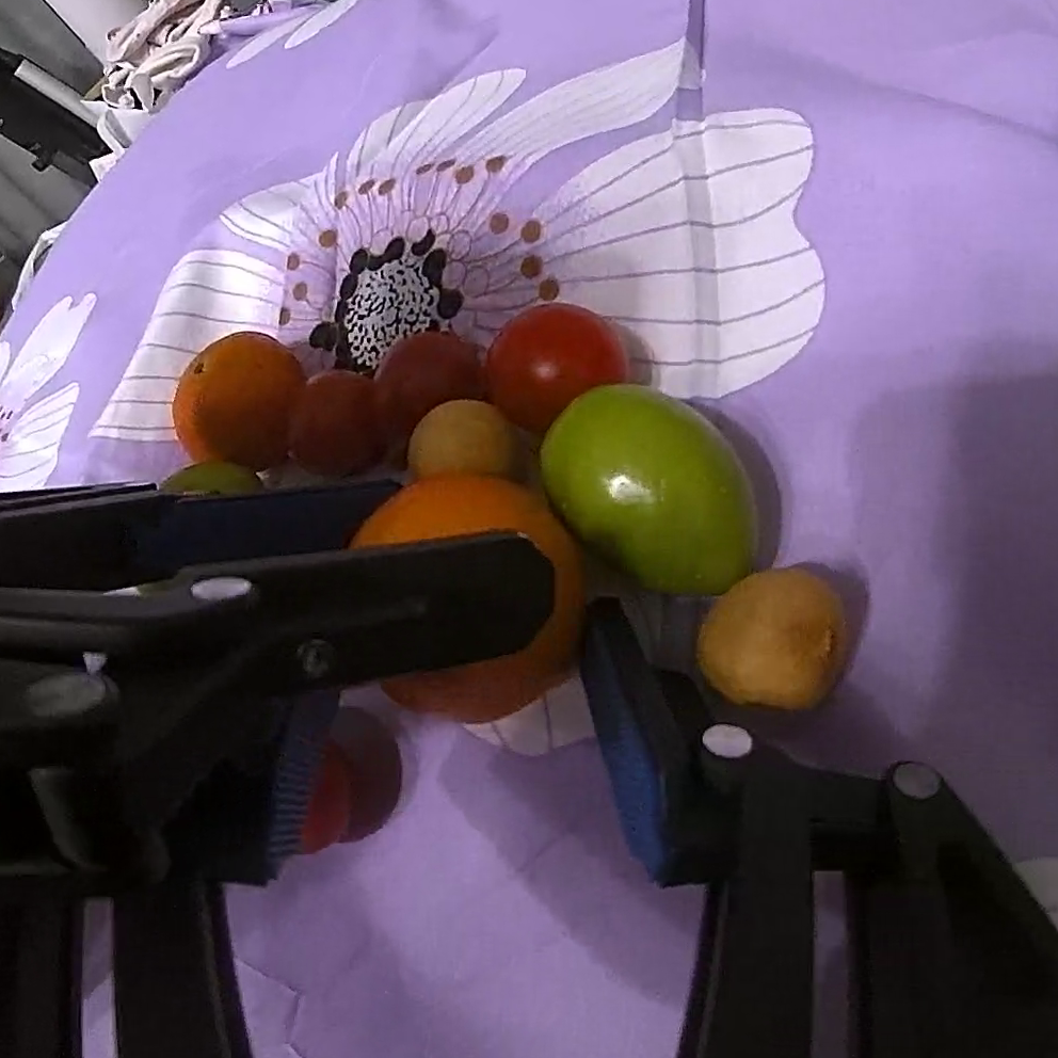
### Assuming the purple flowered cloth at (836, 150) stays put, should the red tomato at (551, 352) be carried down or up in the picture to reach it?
up

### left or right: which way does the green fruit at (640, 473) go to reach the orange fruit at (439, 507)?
left

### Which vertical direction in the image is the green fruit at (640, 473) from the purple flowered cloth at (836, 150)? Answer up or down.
down

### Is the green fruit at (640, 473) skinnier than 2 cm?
No

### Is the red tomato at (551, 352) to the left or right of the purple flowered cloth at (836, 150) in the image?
left

